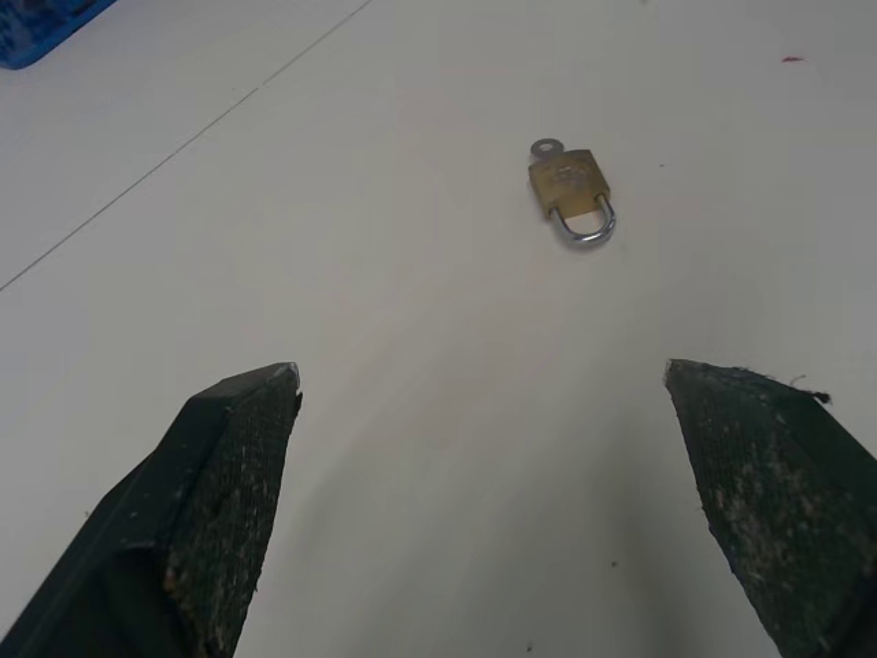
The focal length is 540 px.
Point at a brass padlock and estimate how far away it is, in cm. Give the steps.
Pixel: (570, 188)
Edge pixels: (540, 204), (602, 176)
Apparent size = √((602 − 540)² + (204 − 176)²) = 68 px
True size ≈ 2.3 cm
Depth = focal length × true size / apparent size = 540 × 2.3 / 68 = 18.3 cm
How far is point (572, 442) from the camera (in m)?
0.142
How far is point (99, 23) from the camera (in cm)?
41.7
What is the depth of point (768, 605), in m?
0.073
